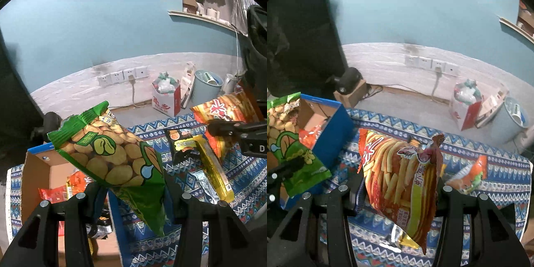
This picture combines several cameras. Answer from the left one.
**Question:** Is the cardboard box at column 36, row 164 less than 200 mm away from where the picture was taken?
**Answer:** No

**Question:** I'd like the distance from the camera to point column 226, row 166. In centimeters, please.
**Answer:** 30.9 cm.

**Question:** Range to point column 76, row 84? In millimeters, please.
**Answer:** That's 742 mm.

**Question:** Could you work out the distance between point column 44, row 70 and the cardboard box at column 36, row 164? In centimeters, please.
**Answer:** Around 63.8 cm, point to point.

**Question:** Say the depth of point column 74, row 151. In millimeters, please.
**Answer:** 70 mm from the camera.

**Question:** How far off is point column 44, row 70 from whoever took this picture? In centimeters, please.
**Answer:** It's roughly 58.6 cm from the lens.

